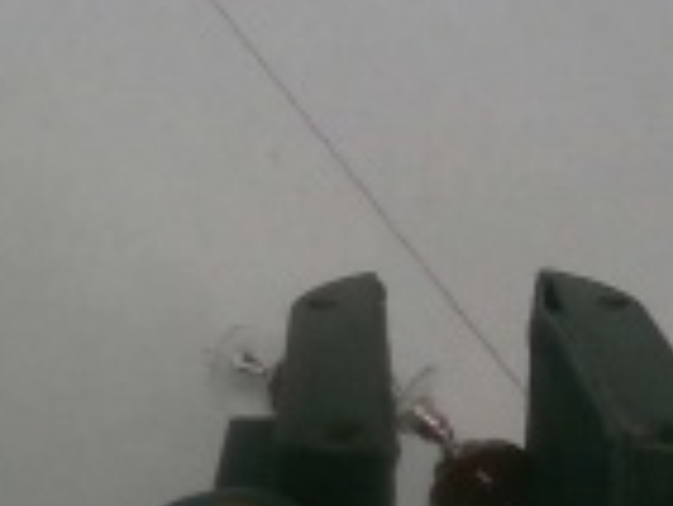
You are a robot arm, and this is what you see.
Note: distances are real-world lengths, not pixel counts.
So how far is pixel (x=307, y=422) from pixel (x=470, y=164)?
93 mm
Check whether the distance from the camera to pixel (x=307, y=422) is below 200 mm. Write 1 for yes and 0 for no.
1
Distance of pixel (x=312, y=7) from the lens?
179 mm
